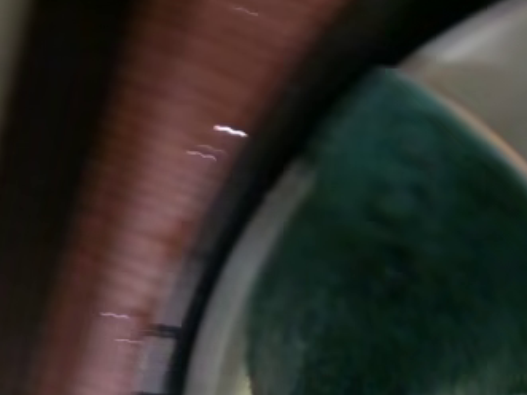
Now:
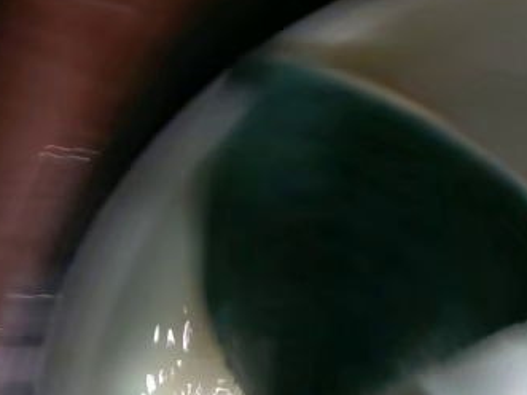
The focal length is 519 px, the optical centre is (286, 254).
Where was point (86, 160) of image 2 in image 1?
[212, 159]
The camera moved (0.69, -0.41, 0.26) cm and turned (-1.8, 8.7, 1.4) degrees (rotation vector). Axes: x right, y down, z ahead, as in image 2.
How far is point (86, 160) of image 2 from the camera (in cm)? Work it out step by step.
Same point in image 1: (212, 159)
Lens distortion: small
Without the rotation = (212, 159) rotated by (1.8, -8.7, -1.4) degrees = (126, 141)
Parallax in x = 126 − 86 = 40 px
Pixels from centre = 126 − 286 = -160 px
Depth = (focal length × move right − pixels from centre × move ahead) ÷ parallax = (519 × 0.69 − (-160) × 0.26) ÷ 40 = (358.11 − (-41.6)) ÷ 40 = 399.71 ÷ 40 = 10.0 cm
